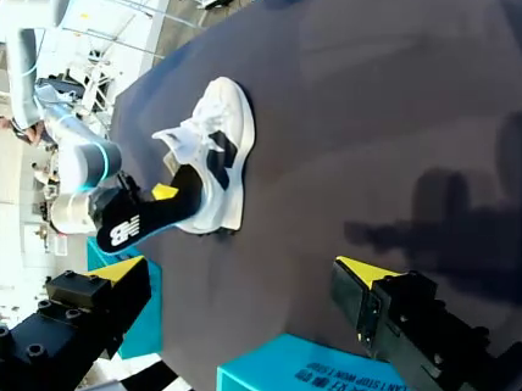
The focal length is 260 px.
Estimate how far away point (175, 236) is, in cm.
60.4
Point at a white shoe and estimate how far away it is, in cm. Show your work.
Location: (212, 140)
Edges: (196, 103), (230, 229)
Apparent size = √((230 - 196)² + (229 - 103)²) = 131 px
True size ≈ 22.8 cm
Depth = focal length × true size / apparent size = 260 × 22.8 / 131 = 45.3 cm
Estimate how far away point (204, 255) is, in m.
0.52
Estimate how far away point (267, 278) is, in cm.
39.2
